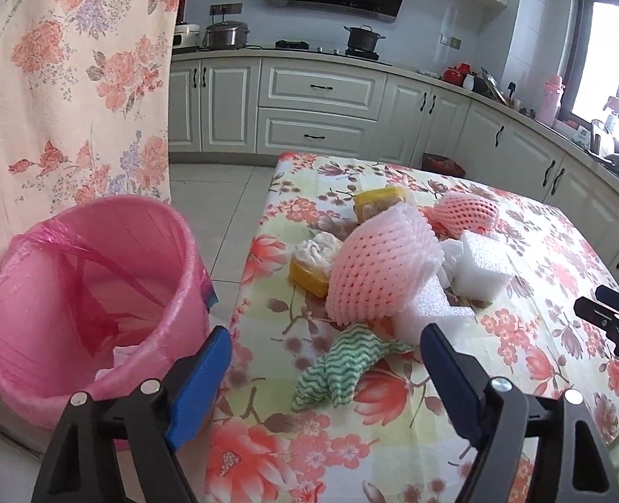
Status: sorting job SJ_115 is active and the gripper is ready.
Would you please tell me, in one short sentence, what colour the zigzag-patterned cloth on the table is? The cloth is green and white.
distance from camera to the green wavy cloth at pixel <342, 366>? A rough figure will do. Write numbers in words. nineteen centimetres
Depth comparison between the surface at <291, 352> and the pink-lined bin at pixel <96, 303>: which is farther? the pink-lined bin at pixel <96, 303>
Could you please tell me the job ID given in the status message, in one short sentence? The job ID is SJ_115.
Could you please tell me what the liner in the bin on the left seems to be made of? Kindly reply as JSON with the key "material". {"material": "plastic"}
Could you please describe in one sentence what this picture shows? The picture shows a kitchen with a pile of assorted items on a table with a floral cover, a lined bin to the left, and cabinets with a countertop behind.
